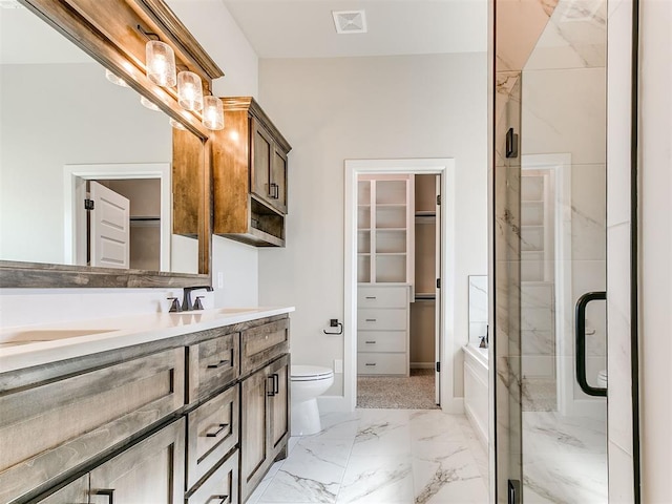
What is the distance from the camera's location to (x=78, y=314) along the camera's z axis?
1711mm

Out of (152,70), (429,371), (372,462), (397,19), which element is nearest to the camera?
(152,70)

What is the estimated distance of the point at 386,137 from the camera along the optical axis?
3.98 metres

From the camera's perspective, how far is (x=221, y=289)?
3.16 metres

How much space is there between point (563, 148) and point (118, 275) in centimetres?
163

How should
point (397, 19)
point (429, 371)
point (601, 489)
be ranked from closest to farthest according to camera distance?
point (601, 489)
point (397, 19)
point (429, 371)

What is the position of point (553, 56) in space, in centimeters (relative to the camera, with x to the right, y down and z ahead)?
(59, -53, 131)

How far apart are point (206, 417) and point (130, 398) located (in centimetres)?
51

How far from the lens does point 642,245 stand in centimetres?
75

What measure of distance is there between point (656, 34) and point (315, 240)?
3367 millimetres

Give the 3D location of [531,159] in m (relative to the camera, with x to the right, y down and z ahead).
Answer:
(0.60, -0.28, 1.47)

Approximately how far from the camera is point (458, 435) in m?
3.31

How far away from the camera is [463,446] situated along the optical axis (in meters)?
3.07

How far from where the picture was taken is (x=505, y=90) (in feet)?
5.43

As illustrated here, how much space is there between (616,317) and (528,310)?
2.27 feet

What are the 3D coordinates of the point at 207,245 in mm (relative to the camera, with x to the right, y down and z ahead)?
(-732, -39, 2762)

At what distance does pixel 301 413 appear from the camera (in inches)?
133

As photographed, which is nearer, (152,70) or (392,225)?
(152,70)

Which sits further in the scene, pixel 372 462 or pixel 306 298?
pixel 306 298

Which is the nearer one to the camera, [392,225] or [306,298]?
[306,298]

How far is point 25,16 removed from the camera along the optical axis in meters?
1.46

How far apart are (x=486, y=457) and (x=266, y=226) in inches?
89.0

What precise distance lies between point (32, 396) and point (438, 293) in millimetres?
3445
